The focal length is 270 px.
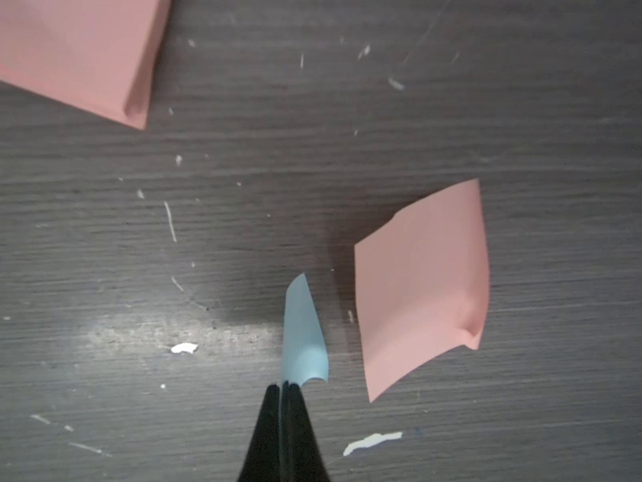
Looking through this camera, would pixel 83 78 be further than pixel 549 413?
No

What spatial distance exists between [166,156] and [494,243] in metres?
0.16

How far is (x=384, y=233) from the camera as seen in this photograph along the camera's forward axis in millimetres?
130

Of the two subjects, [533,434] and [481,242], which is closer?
[481,242]

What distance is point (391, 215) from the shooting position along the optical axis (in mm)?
131

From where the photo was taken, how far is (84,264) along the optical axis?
10.8 cm

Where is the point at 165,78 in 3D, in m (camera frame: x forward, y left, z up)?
(0.102, 0.063, 0.061)

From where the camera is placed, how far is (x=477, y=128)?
13.1cm

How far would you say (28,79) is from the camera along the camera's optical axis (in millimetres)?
78

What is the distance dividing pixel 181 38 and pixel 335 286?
11.8 cm

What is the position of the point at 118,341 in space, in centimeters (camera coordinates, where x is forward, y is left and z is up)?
(11.6, 9.7, -4.5)

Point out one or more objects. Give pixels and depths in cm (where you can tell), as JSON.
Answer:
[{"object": "loose pink page", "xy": [420, 288], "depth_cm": 13.3}, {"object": "curled blue page", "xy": [301, 334]}]

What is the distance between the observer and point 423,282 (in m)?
0.13

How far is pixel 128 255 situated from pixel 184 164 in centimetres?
4.6

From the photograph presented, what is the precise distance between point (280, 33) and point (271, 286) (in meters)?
0.10

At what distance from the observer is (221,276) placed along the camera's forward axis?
0.395 ft

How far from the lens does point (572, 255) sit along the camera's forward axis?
152 mm

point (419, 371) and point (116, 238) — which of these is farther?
point (419, 371)
